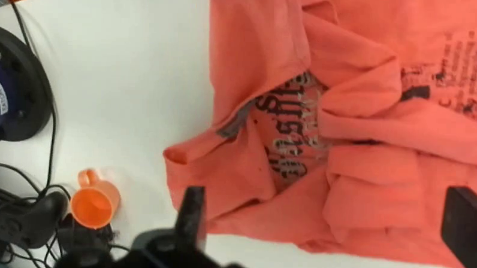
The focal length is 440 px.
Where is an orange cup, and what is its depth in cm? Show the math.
Position in the image: (95, 200)
Edges: (87, 227), (102, 178)
Size in the image = √((102 - 87)² + (227 - 178)²) = 51 px
Physical size ≈ 6.7 cm
Depth = focal length × physical size / size in the image = 440 × 6.7 / 51 = 57.8 cm
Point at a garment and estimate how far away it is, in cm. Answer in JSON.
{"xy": [415, 53], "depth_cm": 41.9}
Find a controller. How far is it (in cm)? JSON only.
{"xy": [21, 224], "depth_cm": 63.2}
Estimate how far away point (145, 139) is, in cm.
56.2
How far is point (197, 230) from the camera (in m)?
0.128
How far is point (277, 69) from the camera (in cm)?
43.4
